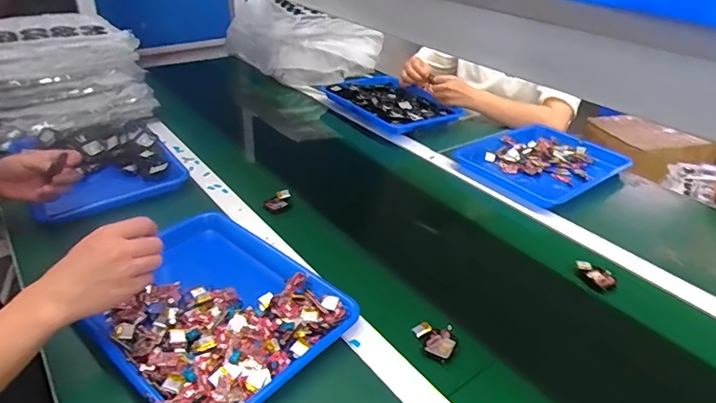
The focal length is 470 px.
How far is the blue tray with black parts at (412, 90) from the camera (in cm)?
123.3
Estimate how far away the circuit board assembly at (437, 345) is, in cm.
58.7
